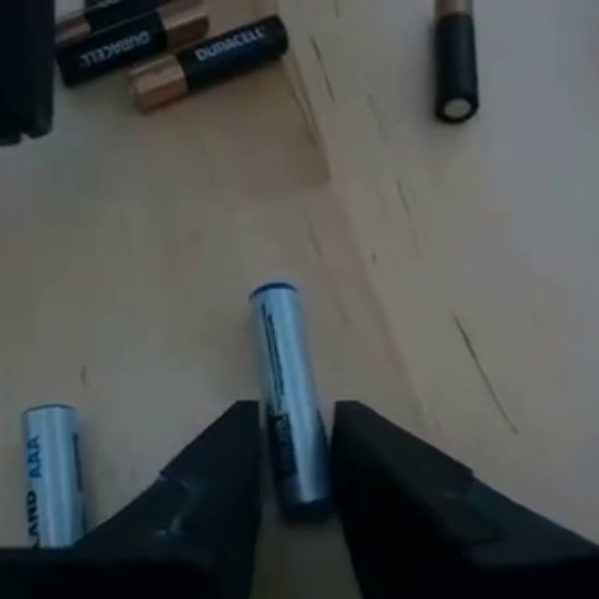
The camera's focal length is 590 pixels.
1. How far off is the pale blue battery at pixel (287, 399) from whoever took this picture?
9.9 cm
